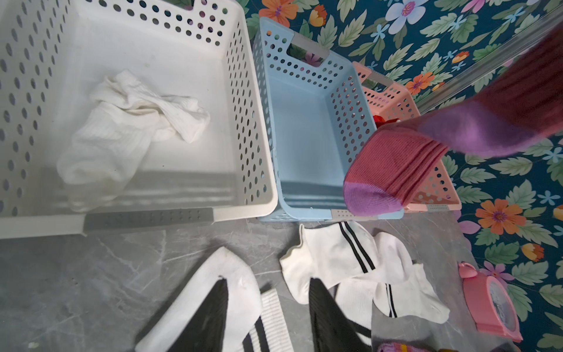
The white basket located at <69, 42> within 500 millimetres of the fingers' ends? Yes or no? yes
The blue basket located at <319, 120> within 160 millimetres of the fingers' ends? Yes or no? no
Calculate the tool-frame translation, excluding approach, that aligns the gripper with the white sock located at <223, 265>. left by 51 millimetres, down by 84 millimetres
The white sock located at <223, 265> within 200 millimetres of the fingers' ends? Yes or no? yes
